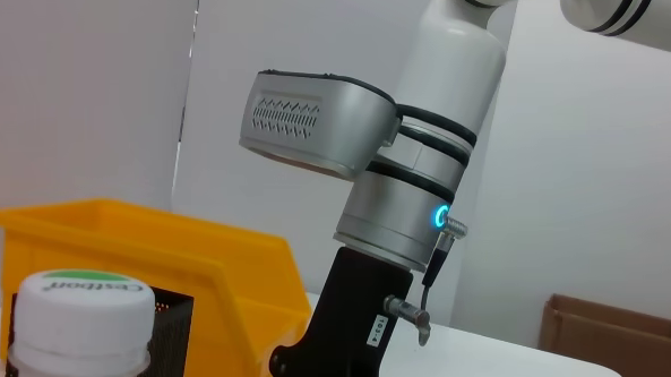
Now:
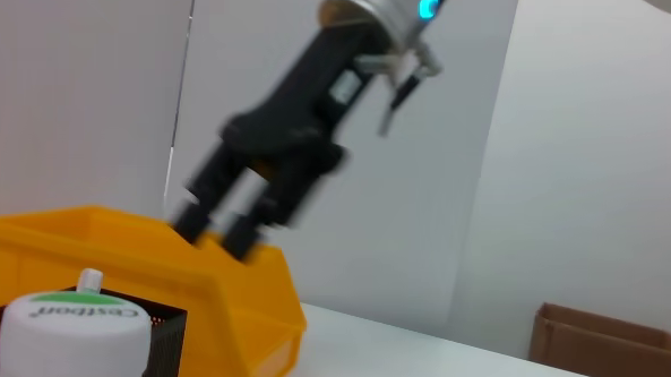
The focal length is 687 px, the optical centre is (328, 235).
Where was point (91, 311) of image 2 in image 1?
[99, 286]
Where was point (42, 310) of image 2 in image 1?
[54, 285]
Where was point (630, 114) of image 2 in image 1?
[638, 104]
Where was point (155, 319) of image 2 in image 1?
[163, 306]
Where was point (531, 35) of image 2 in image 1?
[538, 25]
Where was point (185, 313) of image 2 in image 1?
[191, 299]
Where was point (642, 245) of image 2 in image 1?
[650, 234]
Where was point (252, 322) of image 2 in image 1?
[259, 310]
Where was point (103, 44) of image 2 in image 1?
[110, 39]
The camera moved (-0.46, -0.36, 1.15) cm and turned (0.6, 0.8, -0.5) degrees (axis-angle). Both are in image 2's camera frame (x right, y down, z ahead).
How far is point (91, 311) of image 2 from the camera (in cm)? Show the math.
Same point in image 1: (99, 286)
Lens distortion: small
Without the rotation = (99, 286) rotated by (-0.6, -0.8, 0.5) degrees = (88, 291)
Disparity in y = 291 - 311 = -20 px
Pixels from centre = 291 - 235 = 56 px
Depth = (focal length × move down - pixels from centre × move ahead) / disparity = (687 × (-0.36) - 56 × 1.15) / (-20) = (-247.32 - 64.4) / (-20) = -311.72 / (-20) = 15.6 cm
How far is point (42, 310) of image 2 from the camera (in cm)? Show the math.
Same point in image 1: (54, 285)
Lens distortion: small
Without the rotation = (54, 285) rotated by (-0.6, -0.8, 0.5) degrees = (42, 290)
Disparity in y = 290 - 310 = -20 px
Pixels from centre = 290 - 235 = 55 px
Depth = (focal length × move down - pixels from centre × move ahead) / disparity = (687 × (-0.36) - 55 × 1.15) / (-20) = (-247.32 - 63.25) / (-20) = -310.57 / (-20) = 15.5 cm
